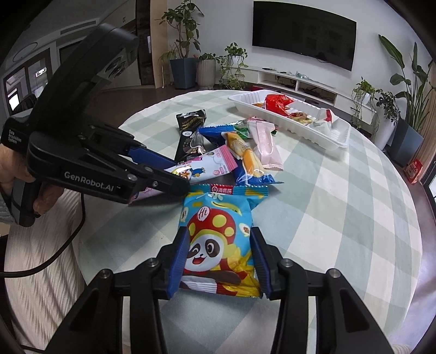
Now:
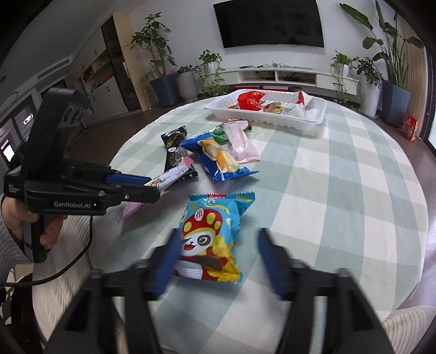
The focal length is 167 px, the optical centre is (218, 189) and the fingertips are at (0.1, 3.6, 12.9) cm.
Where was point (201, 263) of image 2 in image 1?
[214, 278]
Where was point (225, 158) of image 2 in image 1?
[252, 160]
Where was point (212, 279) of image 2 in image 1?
[229, 294]
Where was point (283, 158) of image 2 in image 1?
[306, 173]
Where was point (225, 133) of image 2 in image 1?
[249, 130]
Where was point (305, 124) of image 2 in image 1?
[330, 143]
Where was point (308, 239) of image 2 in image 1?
[323, 267]
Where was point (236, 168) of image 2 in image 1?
[261, 173]
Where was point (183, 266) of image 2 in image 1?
[194, 280]
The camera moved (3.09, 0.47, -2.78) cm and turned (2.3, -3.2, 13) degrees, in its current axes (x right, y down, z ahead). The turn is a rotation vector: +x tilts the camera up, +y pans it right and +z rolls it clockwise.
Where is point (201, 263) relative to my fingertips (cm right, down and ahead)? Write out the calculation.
In image 1: (214, 278)
Lens distortion: too large to triangulate
Depth ≈ 11.5 cm
Right of the camera ≈ -1.3 cm
Down from the camera ≈ 5.5 cm
Offset = (right, down, depth) − fingertips = (-1.3, 5.5, 11.5) − (0.1, 3.6, 12.9) = (-1.4, 1.9, -1.4) cm
Between the fingers? maybe
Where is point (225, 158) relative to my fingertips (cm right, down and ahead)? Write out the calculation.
In image 1: (252, 160)
Lens distortion: small
Without the rotation = (252, 160) rotated by (-2.3, 3.2, -13) degrees = (255, 159)
Disparity in x = 255 − 225 = 30 px
Pixels from centre = 255 − 218 = 37 px
Depth = (focal length × move right − pixels from centre × move ahead) / disparity = (167 × 3.09 − 37 × (-2.78)) / 30 = (516.03 − (-102.86)) / 30 = 618.89 / 30 = 20.6 cm
Right of the camera = (x − centre x) × depth / focal length = (225 − 218) × 20.6 / 167 = 0.9 cm
Down from the camera = (y − centre y) × depth / focal length = (158 − 189) × 20.6 / 167 = -3.8 cm
Offset = (right, down, depth) − fingertips = (0.9, -3.8, 20.6) − (0.1, 3.6, 12.9) = (0.8, -7.4, 7.7) cm
Between the fingers? no
